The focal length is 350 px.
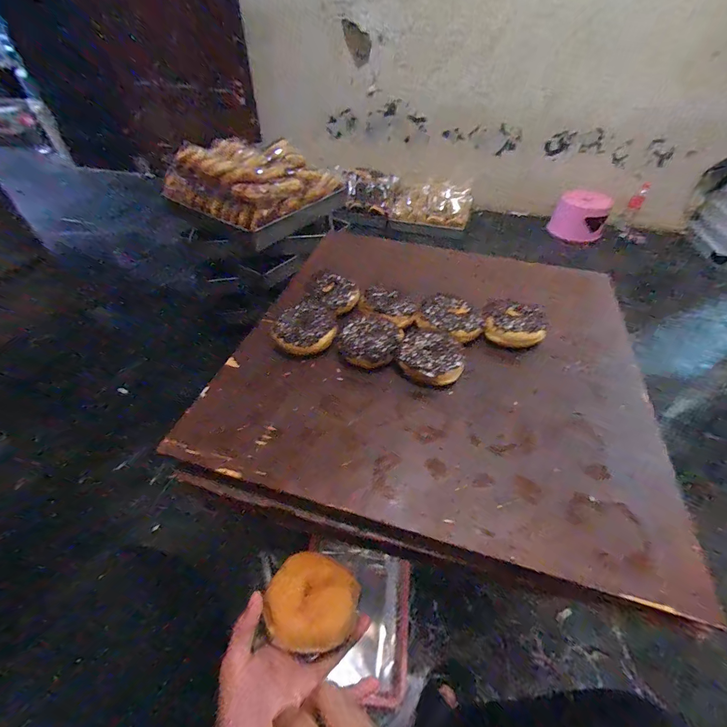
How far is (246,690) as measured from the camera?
0.968 feet

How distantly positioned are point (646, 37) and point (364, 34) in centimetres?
125.1

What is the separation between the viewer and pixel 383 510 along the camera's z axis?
364mm

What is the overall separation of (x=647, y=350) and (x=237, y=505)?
151.0cm

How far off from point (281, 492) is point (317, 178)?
91.0 centimetres

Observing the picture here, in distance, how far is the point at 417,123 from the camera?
187.1cm

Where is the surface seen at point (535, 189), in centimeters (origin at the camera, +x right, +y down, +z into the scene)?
(94.3, -95.7, 189.6)

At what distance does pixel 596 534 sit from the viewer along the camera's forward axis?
1.129ft

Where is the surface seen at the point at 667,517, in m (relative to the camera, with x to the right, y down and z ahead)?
(0.316, 0.160, 0.359)

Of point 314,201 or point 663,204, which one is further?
point 663,204

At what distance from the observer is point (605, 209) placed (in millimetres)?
1659

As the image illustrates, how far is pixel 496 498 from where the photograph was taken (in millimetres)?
370

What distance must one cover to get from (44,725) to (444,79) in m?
2.317

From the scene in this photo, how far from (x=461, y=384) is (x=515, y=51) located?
1913 millimetres

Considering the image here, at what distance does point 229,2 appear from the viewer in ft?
5.151

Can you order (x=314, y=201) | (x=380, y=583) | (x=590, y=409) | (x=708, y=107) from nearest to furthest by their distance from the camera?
(x=590, y=409) < (x=380, y=583) < (x=314, y=201) < (x=708, y=107)

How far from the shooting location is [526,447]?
0.411m

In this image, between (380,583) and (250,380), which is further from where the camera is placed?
(380,583)

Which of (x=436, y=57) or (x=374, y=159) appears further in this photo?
(x=374, y=159)

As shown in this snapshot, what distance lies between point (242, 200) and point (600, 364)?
2.779 feet

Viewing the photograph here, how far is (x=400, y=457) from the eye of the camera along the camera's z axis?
0.404m

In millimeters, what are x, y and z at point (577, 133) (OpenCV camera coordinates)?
(1059, -1138, 1710)

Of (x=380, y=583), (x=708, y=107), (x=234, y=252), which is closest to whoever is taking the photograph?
(x=380, y=583)
